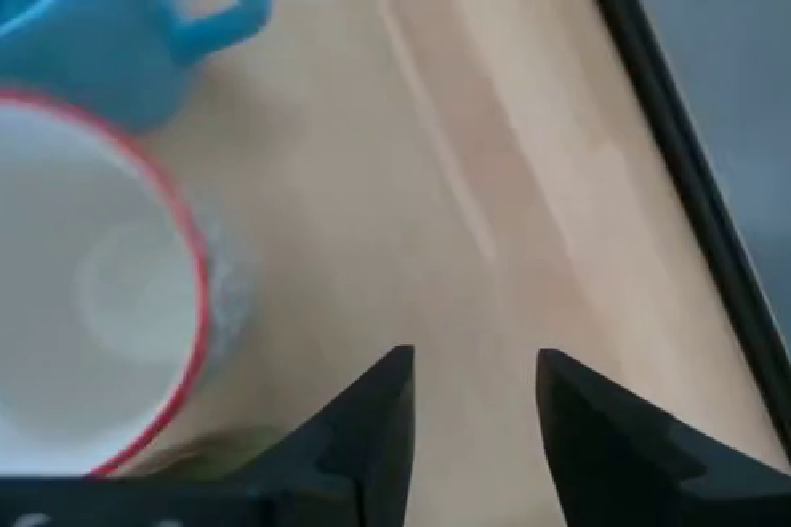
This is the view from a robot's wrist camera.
If I push the white mug near (82, 297) from its right side, will it move away from the centre or toward the centre of the photo? Away from the centre.
Going by the picture, should the white mug near (82, 297) be shifted left or right to make it less off-centre? Right.
On which side should I place a label so it sits over the light blue handled mug near (108, 53), right or left? Left.
